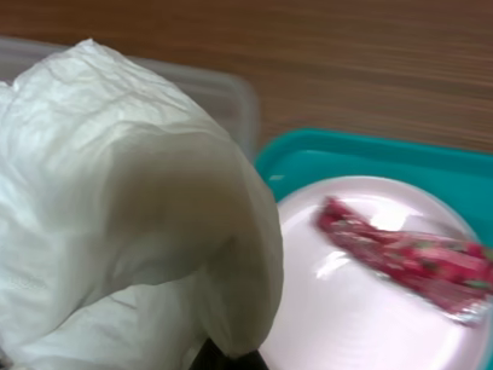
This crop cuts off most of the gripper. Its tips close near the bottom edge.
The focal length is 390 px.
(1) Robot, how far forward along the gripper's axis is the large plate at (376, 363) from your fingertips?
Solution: Around 151 mm
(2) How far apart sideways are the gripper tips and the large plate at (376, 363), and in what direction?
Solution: Right by 112 mm
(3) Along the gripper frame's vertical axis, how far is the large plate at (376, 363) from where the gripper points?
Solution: Down by 160 mm
